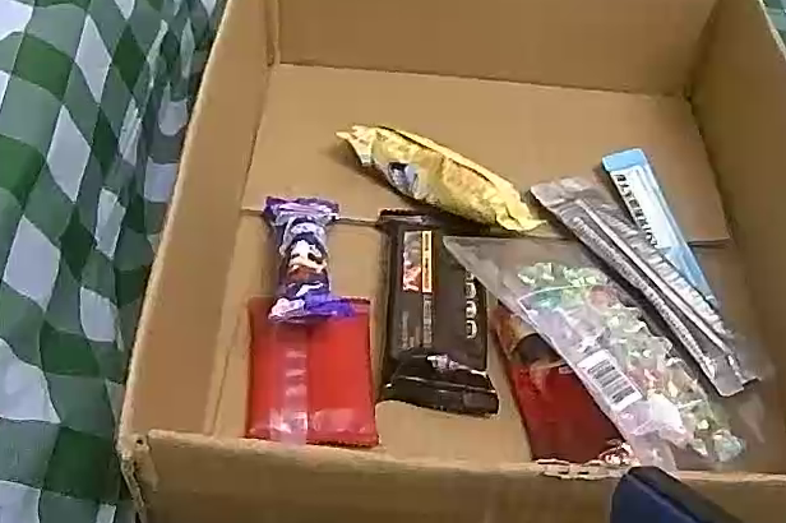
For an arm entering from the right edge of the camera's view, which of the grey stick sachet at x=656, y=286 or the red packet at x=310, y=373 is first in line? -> The grey stick sachet
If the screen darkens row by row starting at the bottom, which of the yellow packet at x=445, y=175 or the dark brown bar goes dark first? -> The dark brown bar
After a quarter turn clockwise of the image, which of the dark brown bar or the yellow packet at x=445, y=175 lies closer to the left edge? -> The dark brown bar
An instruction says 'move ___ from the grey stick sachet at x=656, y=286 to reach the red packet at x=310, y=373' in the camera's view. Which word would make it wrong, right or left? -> Right
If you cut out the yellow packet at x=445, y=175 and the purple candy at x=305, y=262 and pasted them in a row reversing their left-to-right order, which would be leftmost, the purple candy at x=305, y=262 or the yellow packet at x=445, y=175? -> The yellow packet
